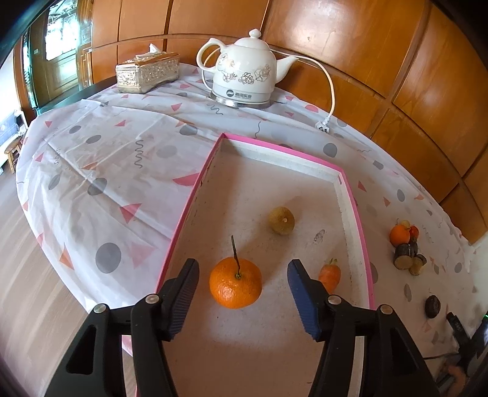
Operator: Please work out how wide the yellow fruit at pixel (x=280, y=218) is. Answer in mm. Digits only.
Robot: 25
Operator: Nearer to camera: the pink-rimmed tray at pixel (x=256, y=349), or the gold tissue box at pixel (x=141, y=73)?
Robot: pink-rimmed tray
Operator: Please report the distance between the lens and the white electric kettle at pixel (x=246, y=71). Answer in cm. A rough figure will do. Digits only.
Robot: 31
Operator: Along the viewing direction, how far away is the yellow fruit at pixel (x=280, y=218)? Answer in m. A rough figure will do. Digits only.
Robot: 0.18
